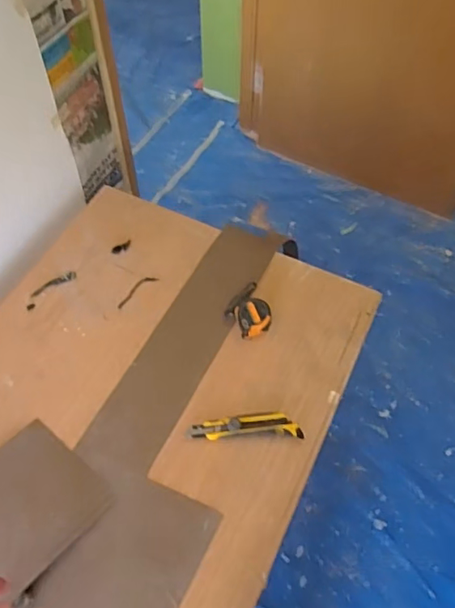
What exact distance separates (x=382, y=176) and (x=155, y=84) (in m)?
1.094

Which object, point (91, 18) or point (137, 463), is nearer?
point (137, 463)

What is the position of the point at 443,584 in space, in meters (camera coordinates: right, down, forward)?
(0.530, 0.689, 1.261)

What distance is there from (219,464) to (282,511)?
0.115 m

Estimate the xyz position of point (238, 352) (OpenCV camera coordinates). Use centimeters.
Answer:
(1.9, 8.2, 89.9)

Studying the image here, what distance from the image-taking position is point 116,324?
3.058ft

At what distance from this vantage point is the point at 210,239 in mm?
1016

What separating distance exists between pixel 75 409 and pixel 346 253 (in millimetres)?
1238

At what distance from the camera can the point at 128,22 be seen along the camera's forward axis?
2.398 meters

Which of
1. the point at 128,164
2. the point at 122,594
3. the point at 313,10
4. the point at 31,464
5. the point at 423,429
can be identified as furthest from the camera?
the point at 313,10

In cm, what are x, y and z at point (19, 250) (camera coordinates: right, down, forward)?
(-39.1, -10.0, 102.4)

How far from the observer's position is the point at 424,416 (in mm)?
1511

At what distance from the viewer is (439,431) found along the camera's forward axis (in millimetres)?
1489

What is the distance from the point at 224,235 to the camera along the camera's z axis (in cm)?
102.1

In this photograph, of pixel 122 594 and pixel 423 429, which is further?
pixel 423 429

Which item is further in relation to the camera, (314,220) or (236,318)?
(314,220)

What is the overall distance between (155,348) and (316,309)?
0.292 metres

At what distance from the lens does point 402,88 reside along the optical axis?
69.42 inches

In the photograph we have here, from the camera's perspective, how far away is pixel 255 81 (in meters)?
1.957

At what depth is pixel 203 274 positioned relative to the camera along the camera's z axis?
97.0 cm

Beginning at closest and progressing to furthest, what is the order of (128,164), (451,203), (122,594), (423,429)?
(122,594) < (128,164) < (423,429) < (451,203)

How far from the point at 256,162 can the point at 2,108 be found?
4.295ft

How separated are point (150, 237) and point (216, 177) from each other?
1.057 meters
